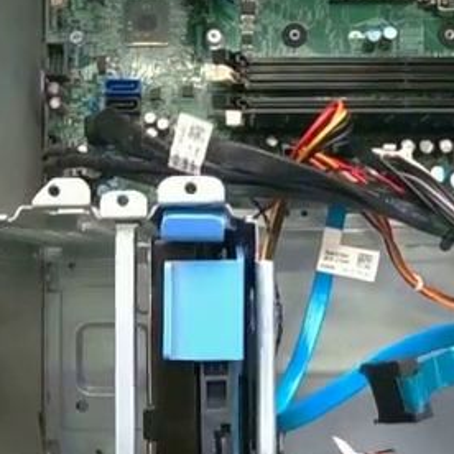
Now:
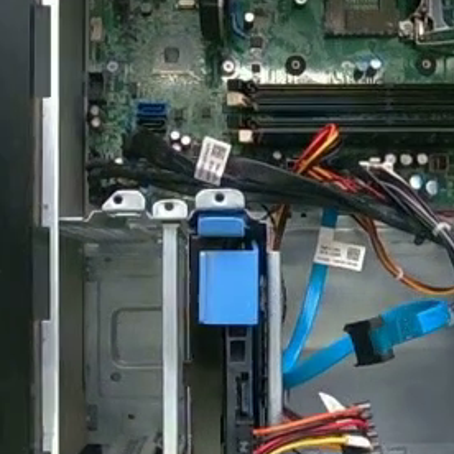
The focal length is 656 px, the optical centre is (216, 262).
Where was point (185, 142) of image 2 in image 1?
[161, 126]
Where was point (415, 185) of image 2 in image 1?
[438, 177]
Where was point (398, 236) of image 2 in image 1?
[419, 238]
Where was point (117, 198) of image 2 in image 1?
[53, 189]
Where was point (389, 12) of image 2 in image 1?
out of view
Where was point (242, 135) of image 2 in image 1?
[230, 117]
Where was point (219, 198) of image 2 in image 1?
[190, 189]
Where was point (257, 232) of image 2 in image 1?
[243, 235]
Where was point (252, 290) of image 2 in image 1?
[235, 311]
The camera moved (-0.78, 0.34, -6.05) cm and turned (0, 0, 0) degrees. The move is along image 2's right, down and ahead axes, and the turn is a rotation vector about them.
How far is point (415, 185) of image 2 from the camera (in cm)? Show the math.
Same point in image 1: (438, 177)
Lens distortion: small
Corrected for the turn = (438, 177) rotated by (0, 0, 0) degrees = (438, 177)
Parallax in x = 438 - 415 = 23 px
Pixels from centre = 438 - 216 = 222 px
Depth = (focal length * move right - pixels from centre * move ahead) / parallax = (656 * (-0.78) - 222 * (-6.05)) / 23 = (-511.68 - (-1343.1)) / 23 = 831.42 / 23 = 36.1 cm
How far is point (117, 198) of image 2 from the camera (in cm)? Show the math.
Same point in image 1: (53, 189)
Lens distortion: small
Corrected for the turn = (53, 189) rotated by (0, 0, 0) degrees = (53, 189)
Parallax in x = 53 - 117 = -64 px
Pixels from centre = 53 - 216 = -163 px
Depth = (focal length * move right - pixels from centre * move ahead) / parallax = (656 * (-0.78) - (-163) * (-6.05)) / (-64) = (-511.68 - 986.15) / (-64) = -1497.83 / (-64) = 23.4 cm
